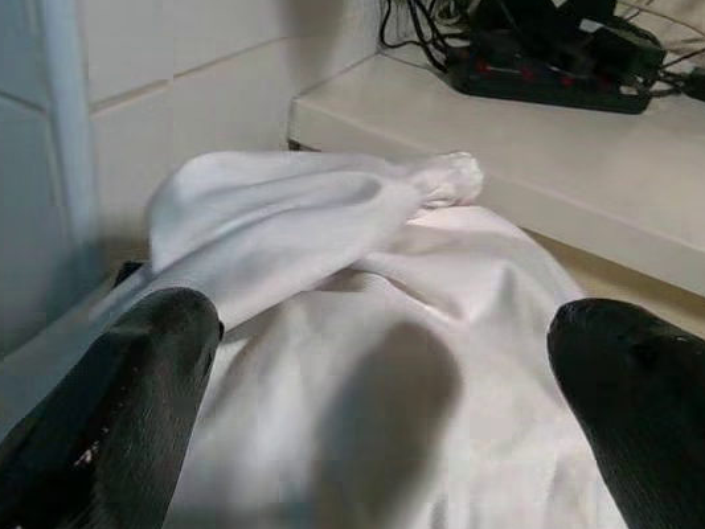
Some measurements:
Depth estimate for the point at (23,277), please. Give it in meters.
Depth: 0.29 m.
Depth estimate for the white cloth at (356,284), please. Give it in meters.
Depth: 0.15 m.
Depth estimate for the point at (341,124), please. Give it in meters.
Depth: 0.43 m.
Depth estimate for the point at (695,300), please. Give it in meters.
Depth: 0.41 m.
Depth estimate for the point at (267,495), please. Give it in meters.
Depth: 0.11 m.
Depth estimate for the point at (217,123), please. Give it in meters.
Depth: 0.36 m.
